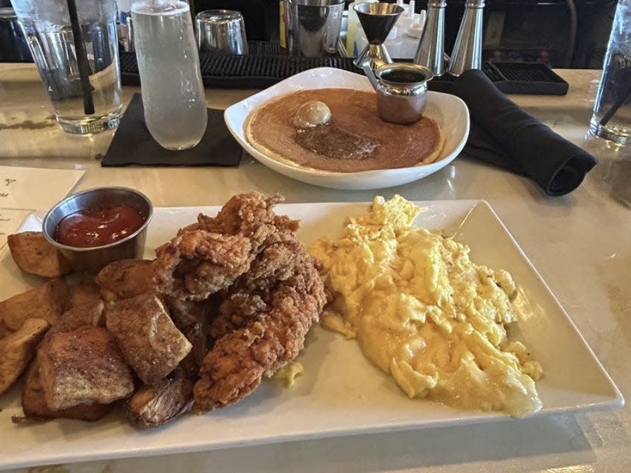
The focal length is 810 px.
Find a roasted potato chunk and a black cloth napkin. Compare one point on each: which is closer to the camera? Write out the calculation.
Roasted potato chunk: at (83, 368), depth ≈ 50.1 cm
Black cloth napkin: at (518, 139), depth ≈ 74.3 cm
Depths: 50.1 < 74.3
Answer: roasted potato chunk
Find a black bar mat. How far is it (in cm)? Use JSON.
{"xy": [283, 68], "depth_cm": 91.6}
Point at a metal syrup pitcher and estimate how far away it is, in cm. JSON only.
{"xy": [399, 90], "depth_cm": 77.2}
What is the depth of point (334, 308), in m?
0.588
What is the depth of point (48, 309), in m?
0.561
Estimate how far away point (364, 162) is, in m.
0.721
